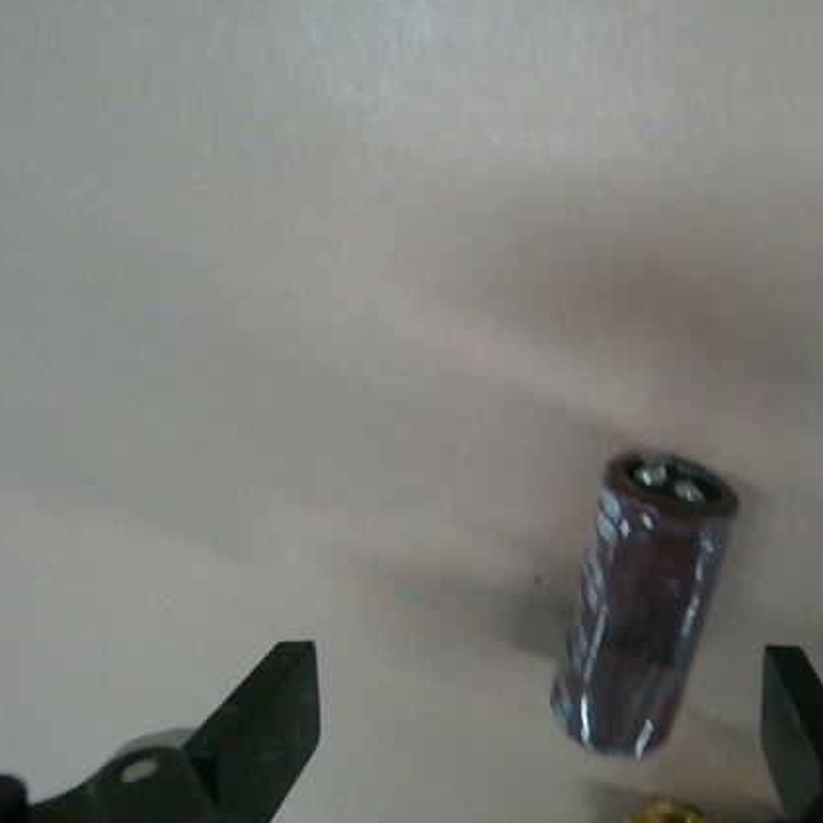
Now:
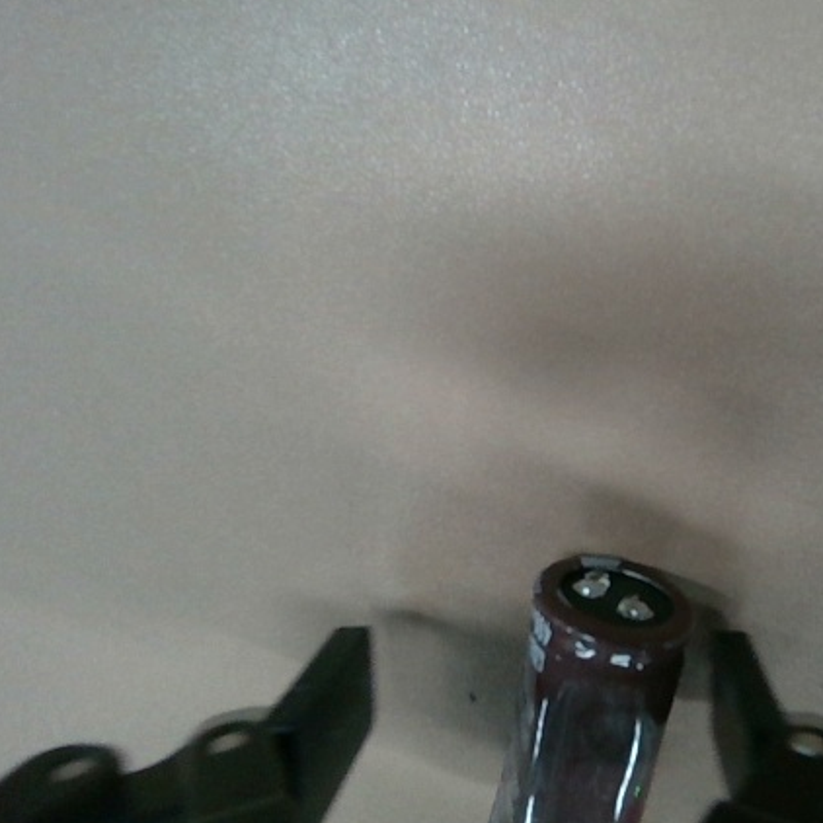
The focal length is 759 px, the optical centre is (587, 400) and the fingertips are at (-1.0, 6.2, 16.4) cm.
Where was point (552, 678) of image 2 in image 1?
[618, 547]
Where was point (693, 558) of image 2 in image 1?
[737, 460]
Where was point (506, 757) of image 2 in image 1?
[570, 626]
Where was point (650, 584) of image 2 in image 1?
[701, 477]
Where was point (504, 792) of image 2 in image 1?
[569, 652]
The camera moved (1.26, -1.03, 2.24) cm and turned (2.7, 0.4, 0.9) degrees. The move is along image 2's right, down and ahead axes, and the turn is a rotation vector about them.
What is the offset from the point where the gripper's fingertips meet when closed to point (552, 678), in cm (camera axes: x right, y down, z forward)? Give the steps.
Match in image 1: (618, 547)
Lens distortion: small
Corrected for the turn = (618, 547) rotated by (-2.7, -0.4, -0.9) degrees = (616, 584)
Shift in y = 584 − 678 = -94 px
Pixels from centre = 584 − 400 = 184 px
Depth = (focal length × move down − pixels from centre × move ahead) ÷ shift = (759 × (-1.03) − 184 × 2.24) ÷ (-94) = (-781.77 − 412.16) ÷ (-94) = -1193.93 ÷ (-94) = 12.7 cm
Right of the camera = (x − centre x) × depth ÷ focal length = (552 − 587) × 12.7 ÷ 759 = -0.6 cm
Down from the camera = (y − centre y) × depth ÷ focal length = (678 − 400) × 12.7 ÷ 759 = 4.7 cm
From the fingertips = (right, down, depth) − fingertips = (-0.6, 4.7, 12.7) − (-1.0, 6.2, 16.4) = (0.4, -1.5, -3.7) cm
Between the fingers? no
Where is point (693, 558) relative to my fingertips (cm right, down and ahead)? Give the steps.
Match in image 1: (737, 460)
Lens distortion: small
Corrected for the turn = (737, 460) rotated by (-2.7, -0.4, -0.9) degrees = (733, 494)
Shift in y = 494 − 558 = -64 px
Pixels from centre = 494 − 400 = 94 px
Depth = (focal length × move down − pixels from centre × move ahead) ÷ shift = (759 × (-1.03) − 94 × 2.24) ÷ (-64) = (-781.77 − 210.56) ÷ (-64) = -992.33 ÷ (-64) = 15.5 cm
Right of the camera = (x − centre x) × depth ÷ focal length = (693 − 587) × 15.5 ÷ 759 = 2.2 cm
Down from the camera = (y − centre y) × depth ÷ focal length = (558 − 400) × 15.5 ÷ 759 = 3.2 cm
From the fingertips = (right, down, depth) − fingertips = (2.2, 3.2, 15.5) − (-1.0, 6.2, 16.4) = (3.2, -3.0, -0.9) cm
Between the fingers? no
